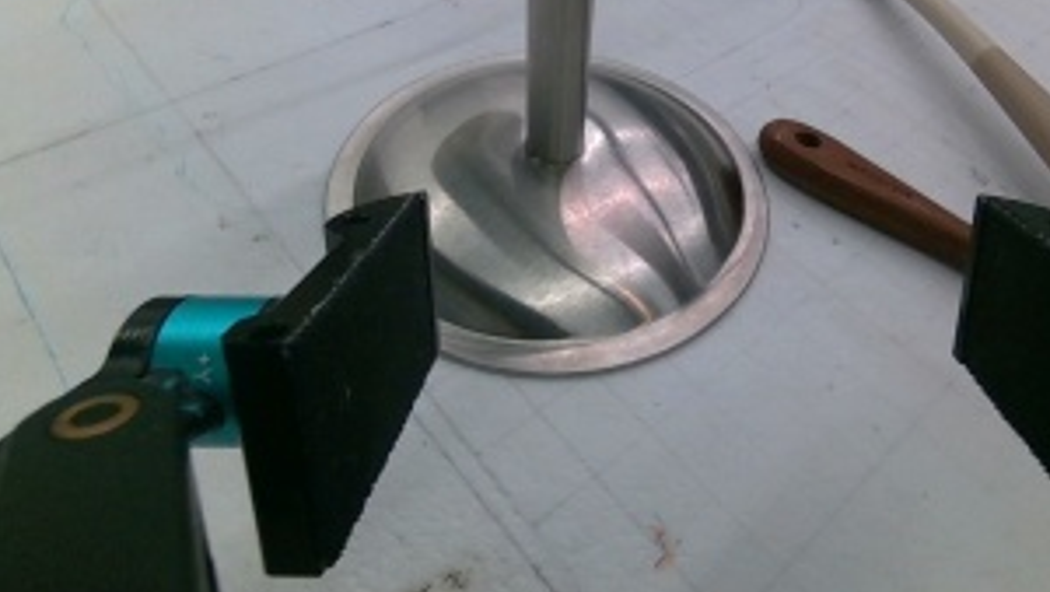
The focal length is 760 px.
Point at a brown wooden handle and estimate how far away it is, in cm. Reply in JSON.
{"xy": [806, 155], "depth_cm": 26.7}
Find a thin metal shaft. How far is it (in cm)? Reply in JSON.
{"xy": [547, 89], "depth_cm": 22.5}
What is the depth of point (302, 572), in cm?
7.1
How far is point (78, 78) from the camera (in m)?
0.278
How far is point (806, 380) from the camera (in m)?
0.221
